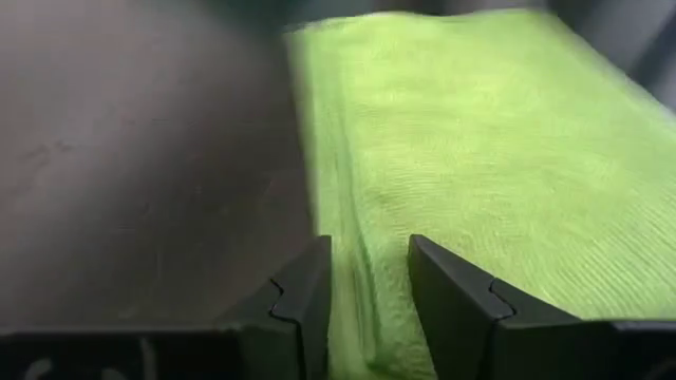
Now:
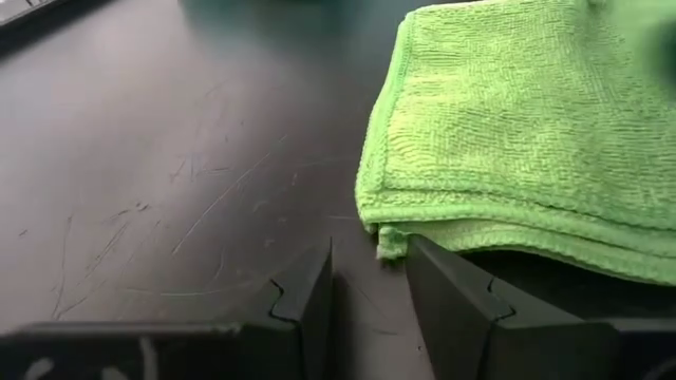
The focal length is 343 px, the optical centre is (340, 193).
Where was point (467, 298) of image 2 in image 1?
on the gripper
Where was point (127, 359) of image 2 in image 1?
on the gripper
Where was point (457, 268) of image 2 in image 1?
on the gripper
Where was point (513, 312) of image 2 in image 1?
on the gripper
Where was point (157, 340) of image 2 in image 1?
on the gripper
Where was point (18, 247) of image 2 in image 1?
out of view
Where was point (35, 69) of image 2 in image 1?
out of view
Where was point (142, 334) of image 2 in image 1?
on the gripper
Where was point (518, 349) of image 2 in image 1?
on the gripper
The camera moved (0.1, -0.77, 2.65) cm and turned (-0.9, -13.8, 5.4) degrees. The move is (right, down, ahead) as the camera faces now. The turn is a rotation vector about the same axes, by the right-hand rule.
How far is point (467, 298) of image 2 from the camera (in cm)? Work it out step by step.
In image 1: it moves with the camera, so can't triangulate
Depth by eye ≈ 6.7 cm
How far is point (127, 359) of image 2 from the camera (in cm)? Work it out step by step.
In image 1: it moves with the camera, so can't triangulate
Depth by eye ≈ 3.6 cm
